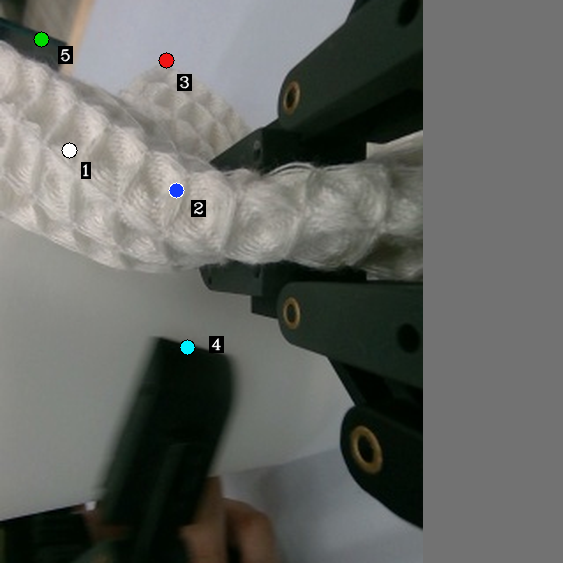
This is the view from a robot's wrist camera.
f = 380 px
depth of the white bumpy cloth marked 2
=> approximately 74 mm
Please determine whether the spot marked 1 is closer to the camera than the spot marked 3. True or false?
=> true
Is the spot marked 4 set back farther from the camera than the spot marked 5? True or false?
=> false
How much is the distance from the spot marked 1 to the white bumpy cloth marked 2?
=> approximately 23 mm
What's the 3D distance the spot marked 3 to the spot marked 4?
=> approximately 231 mm
